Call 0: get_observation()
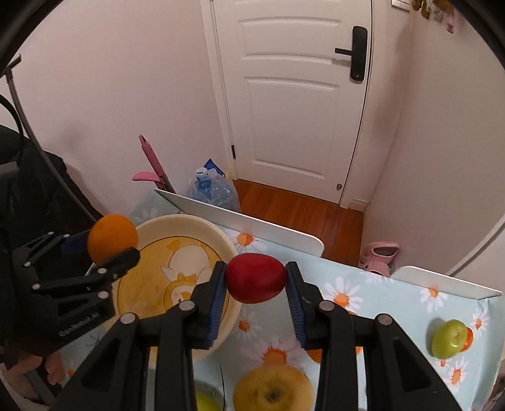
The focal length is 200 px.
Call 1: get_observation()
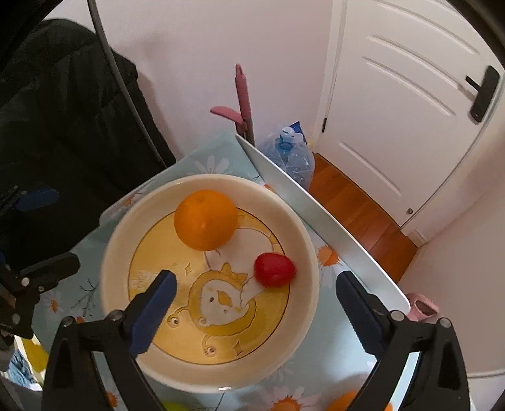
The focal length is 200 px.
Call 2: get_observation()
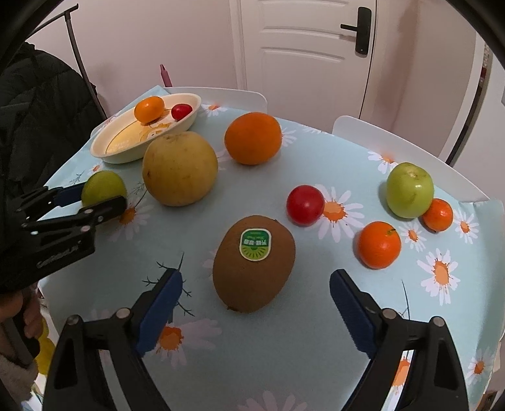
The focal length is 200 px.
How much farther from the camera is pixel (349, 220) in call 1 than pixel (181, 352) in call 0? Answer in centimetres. 99.8
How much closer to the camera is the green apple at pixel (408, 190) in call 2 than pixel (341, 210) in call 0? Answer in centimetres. 110.8
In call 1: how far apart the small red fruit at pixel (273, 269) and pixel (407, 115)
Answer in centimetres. 94.9
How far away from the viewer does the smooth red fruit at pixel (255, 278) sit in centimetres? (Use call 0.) 10.1
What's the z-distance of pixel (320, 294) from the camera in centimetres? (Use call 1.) 16.3
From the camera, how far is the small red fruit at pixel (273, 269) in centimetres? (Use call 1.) 15.2
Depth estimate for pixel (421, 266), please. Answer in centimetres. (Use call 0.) 34.2
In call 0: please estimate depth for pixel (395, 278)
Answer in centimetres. 19.5
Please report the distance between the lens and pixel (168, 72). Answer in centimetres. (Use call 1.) 46.9
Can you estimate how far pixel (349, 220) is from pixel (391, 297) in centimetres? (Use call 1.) 100.8
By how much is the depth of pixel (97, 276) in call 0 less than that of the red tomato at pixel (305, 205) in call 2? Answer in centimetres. 4.9
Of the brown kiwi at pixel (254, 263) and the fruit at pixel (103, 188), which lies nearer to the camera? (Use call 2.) brown kiwi
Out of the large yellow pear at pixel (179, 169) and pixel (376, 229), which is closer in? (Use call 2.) pixel (376, 229)
